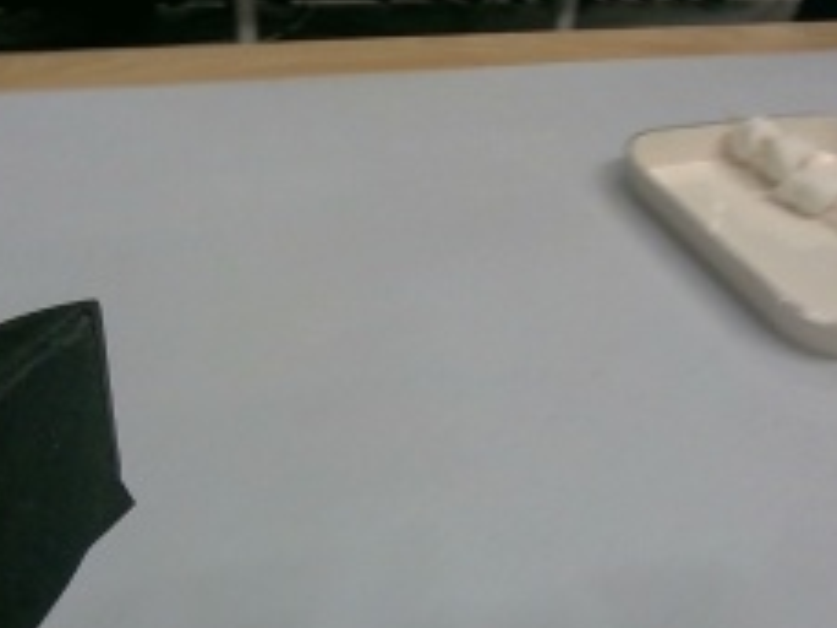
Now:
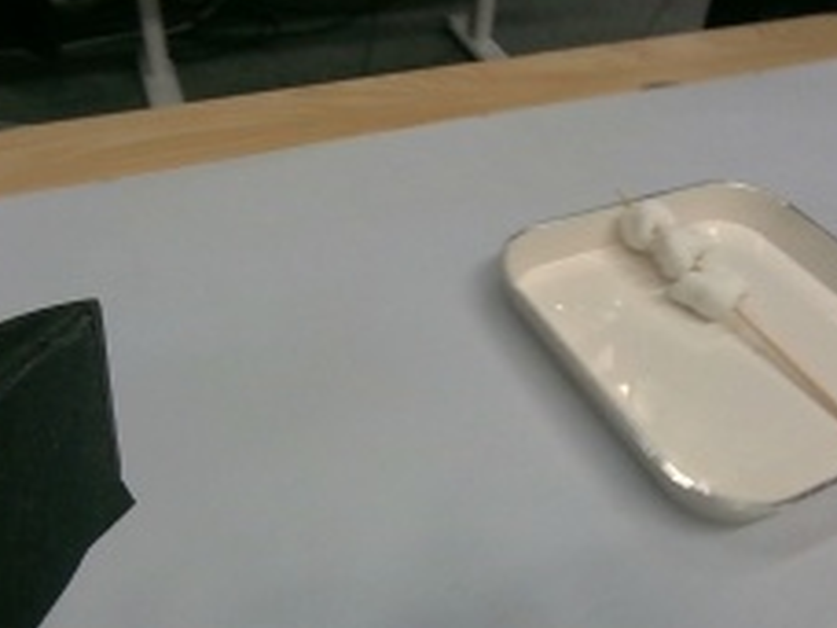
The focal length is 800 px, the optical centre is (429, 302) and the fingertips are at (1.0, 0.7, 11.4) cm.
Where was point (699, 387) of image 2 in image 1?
[804, 262]
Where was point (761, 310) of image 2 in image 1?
out of view
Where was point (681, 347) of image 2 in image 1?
[784, 237]
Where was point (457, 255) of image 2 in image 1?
[574, 157]
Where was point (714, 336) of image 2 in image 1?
[814, 229]
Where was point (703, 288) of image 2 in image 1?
[806, 186]
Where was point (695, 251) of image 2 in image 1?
[801, 155]
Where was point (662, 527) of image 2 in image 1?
[777, 357]
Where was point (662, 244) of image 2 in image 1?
[769, 151]
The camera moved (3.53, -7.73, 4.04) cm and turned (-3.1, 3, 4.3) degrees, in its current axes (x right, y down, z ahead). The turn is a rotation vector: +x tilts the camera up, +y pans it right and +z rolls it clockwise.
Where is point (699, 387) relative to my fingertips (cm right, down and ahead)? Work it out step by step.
In image 1: (804, 262)
Lens distortion: small
Corrected for the turn = (804, 262) rotated by (3.1, -3, -4.3) degrees = (750, 194)
Disparity in y = 194 − 387 = -193 px
Pixels from centre = 194 − 302 = -108 px
Depth = (focal length × move down − pixels from centre × move ahead) ÷ disparity = (800 × (-7.73) − (-108) × 4.04) ÷ (-193) = (-6184 − (-436.32)) ÷ (-193) = -5747.68 ÷ (-193) = 29.8 cm
Right of the camera = (x − centre x) × depth ÷ focal length = (699 − 429) × 29.8 ÷ 800 = 10.1 cm
Down from the camera = (y − centre y) × depth ÷ focal length = (387 − 302) × 29.8 ÷ 800 = 3.2 cm
From the fingertips = (right, down, depth) − fingertips = (10.1, 3.2, 29.8) − (1.0, 0.7, 11.4) = (9.1, 2.5, 18.4) cm
Would the fingertips close on that exact spot? no
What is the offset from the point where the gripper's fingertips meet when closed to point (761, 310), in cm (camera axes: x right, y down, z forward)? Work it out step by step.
In image 1: out of view, so can't triangulate
Estimated depth ≈ 33.5 cm
Right of the camera = (x − centre x) × depth ÷ focal length = (761 − 429) × 33.5 ÷ 800 = 13.9 cm
Down from the camera = (y − centre y) × depth ÷ focal length = (310 − 302) × 33.5 ÷ 800 = 0.3 cm
From the fingertips = (right, down, depth) − fingertips = (13.9, 0.3, 33.5) − (1.0, 0.7, 11.4) = (12.9, -0.4, 22.1) cm
Would the fingertips close on that exact spot? no
